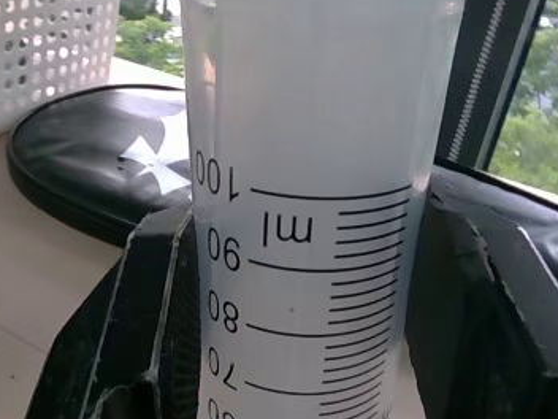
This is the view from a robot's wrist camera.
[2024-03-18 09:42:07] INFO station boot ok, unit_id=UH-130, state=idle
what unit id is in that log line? UH-130
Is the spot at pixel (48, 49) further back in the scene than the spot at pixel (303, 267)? Yep
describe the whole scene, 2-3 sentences A translucent graduated cylinder marked in ml stands upright in the middle of the view, between two dark gripper fingers. Behind it on a light surface are a round black object with a white cross-like shape and a white basket with holes. Green foliage shows in the bright background, and there's a black item with a zipper-like strip on the right.
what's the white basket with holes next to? the round black object
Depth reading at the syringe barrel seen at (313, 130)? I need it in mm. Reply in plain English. The camera is 76 mm from the syringe barrel seen at (313, 130).
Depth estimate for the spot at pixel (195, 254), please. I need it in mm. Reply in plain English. The spot at pixel (195, 254) sits about 88 mm away.
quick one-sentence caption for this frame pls A translucent plastic cylinder with black ml markings sits between two dark gripper fingers, with a light surface and a window behind it.
